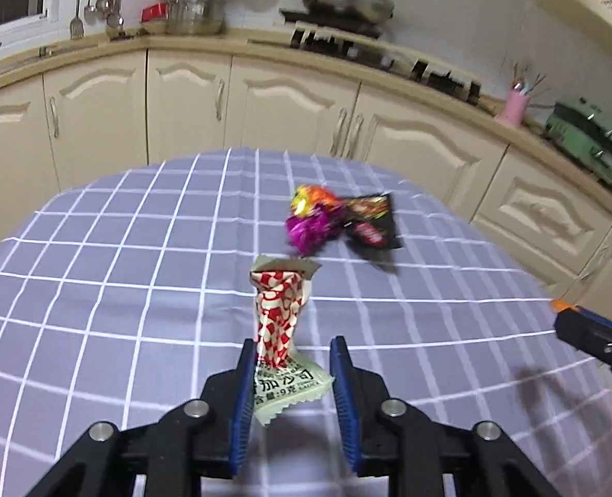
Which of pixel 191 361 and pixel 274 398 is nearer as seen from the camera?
pixel 274 398

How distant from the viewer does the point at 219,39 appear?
91.5 cm

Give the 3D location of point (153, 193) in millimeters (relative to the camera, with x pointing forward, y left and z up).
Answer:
(261, 137, 51)

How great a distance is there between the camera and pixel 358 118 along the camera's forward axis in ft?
2.600

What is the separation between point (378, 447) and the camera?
0.211 feet

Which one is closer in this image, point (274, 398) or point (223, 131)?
point (274, 398)

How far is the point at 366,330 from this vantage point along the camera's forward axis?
0.191m

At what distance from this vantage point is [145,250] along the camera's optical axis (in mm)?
207

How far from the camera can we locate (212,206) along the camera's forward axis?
0.854 ft

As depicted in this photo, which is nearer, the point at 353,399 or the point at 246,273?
the point at 353,399

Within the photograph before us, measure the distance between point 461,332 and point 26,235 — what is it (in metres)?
0.353

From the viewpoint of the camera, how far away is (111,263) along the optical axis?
19.1 cm

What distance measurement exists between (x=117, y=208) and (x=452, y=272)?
293 millimetres

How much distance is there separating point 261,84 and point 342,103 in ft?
0.838

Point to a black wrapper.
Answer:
[371, 221]

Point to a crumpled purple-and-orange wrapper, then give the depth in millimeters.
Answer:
[309,221], 228 millimeters

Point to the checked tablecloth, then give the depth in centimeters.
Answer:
(81, 285), 17.1 centimeters

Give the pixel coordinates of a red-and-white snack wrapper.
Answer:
[280,314]

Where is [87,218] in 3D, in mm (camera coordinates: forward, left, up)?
(221, 183, 28)

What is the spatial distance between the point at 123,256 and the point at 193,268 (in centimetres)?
5.4

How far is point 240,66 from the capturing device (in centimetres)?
84.2
